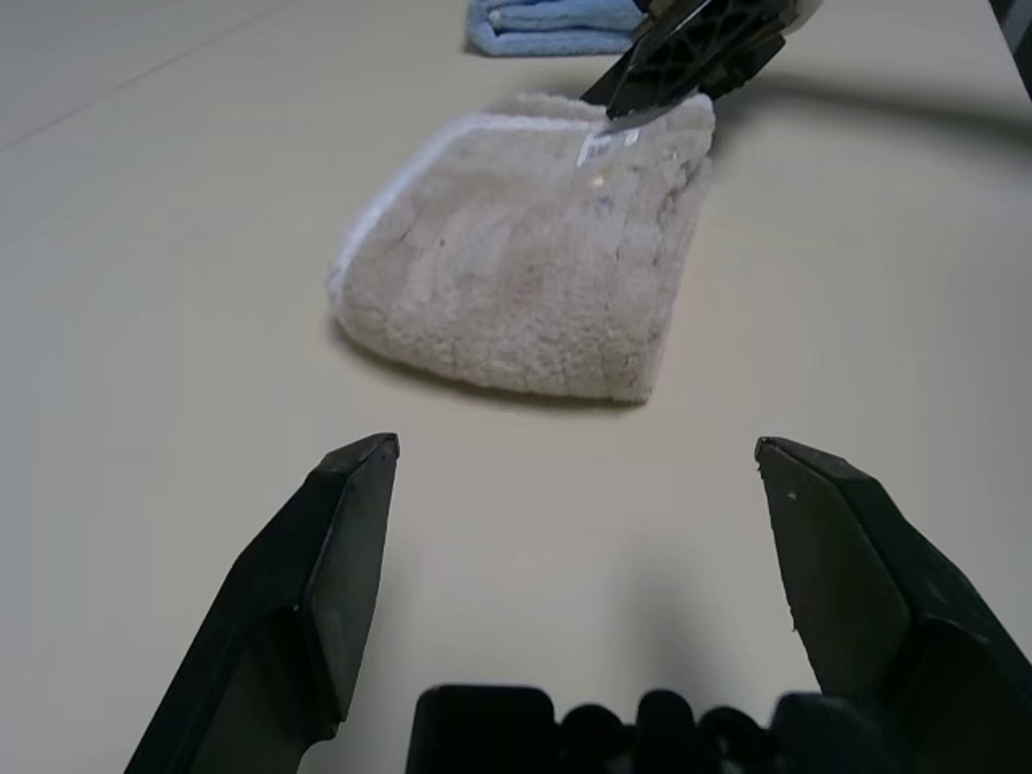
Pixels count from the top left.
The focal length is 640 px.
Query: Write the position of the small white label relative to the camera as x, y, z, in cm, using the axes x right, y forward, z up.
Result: 3.5, 27.2, 11.0
